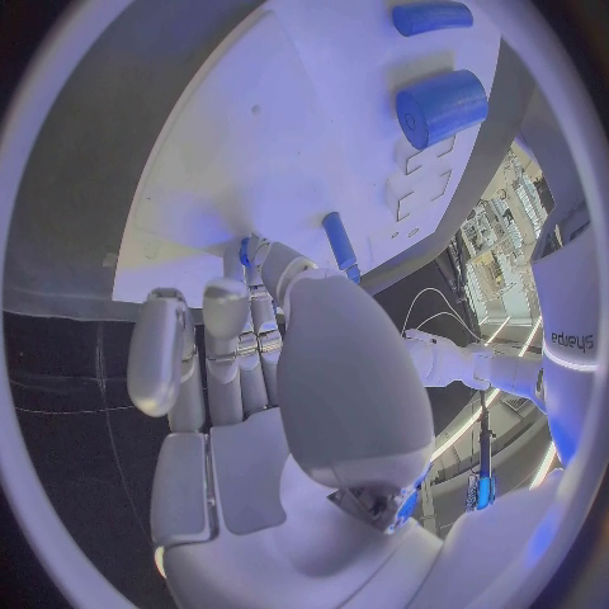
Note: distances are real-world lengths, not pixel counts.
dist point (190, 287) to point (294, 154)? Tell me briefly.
Somewhere around 158 mm.
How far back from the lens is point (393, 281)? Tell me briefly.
Roughly 620 mm.
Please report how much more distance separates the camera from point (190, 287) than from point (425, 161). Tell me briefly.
70 mm behind.
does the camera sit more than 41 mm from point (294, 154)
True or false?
True
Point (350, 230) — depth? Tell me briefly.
Estimated at 190 mm.
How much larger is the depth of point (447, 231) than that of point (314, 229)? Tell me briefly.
Around 179 mm, I think.
